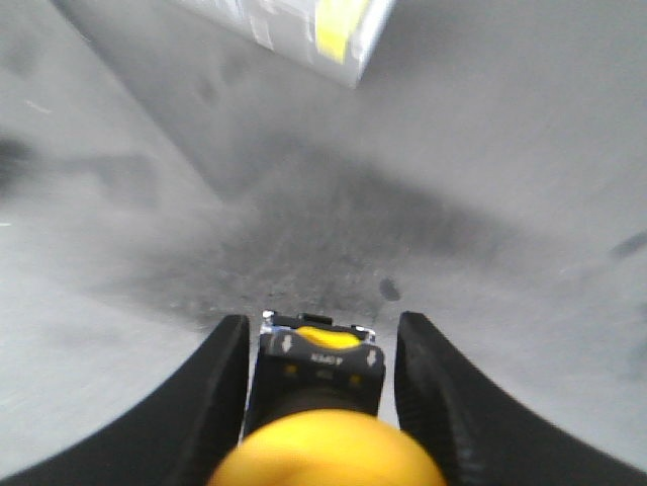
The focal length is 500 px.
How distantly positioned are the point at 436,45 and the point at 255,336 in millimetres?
144

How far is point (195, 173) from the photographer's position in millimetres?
203

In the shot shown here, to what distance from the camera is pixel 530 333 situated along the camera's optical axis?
0.660 ft

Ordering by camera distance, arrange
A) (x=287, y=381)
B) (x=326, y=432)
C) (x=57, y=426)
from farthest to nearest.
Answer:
(x=57, y=426) → (x=287, y=381) → (x=326, y=432)

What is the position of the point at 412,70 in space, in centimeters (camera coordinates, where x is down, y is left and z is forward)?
(-6.7, -3.9, 21.3)

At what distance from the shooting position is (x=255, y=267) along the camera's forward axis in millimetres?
199

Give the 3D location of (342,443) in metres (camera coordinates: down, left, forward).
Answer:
(0.032, -0.003, 0.074)

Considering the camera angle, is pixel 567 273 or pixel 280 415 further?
pixel 567 273

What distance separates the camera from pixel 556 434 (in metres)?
0.07

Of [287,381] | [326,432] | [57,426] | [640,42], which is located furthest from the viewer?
[640,42]

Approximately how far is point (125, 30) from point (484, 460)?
0.21 meters

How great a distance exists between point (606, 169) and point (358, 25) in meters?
0.12

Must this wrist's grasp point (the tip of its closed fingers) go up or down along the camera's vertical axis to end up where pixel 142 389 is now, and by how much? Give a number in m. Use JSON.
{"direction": "down", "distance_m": 0.031}

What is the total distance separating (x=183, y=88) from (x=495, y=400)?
0.17m

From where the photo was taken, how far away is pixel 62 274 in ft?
0.64

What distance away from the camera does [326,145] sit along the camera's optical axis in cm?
20.7

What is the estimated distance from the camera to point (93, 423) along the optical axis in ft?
0.62

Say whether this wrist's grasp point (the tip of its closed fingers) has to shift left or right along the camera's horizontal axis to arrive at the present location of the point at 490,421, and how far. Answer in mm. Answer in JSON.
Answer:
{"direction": "right", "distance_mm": 25}

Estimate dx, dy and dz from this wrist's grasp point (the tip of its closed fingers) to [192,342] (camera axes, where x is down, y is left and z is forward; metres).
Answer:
(0.015, 0.050, 0.073)

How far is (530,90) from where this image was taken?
0.706 feet

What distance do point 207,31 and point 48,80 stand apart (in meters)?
0.07

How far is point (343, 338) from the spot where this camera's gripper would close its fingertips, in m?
0.01

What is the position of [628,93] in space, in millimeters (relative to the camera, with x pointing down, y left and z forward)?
(-58, -132, 217)

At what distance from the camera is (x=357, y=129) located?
0.684 ft

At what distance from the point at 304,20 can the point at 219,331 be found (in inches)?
4.78

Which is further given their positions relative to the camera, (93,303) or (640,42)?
(640,42)

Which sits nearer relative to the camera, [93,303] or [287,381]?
[287,381]
